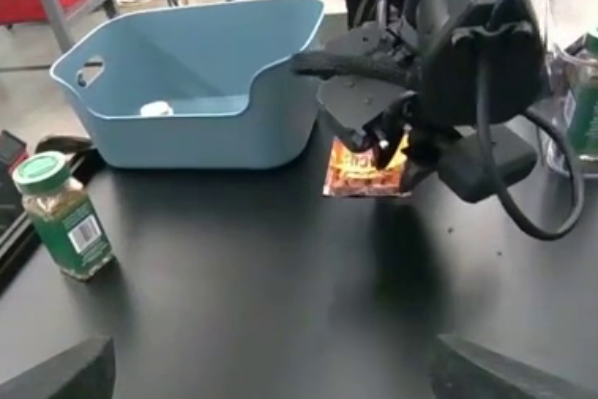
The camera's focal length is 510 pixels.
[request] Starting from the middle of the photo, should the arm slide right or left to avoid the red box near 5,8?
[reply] right
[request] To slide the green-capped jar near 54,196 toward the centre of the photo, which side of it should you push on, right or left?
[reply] left
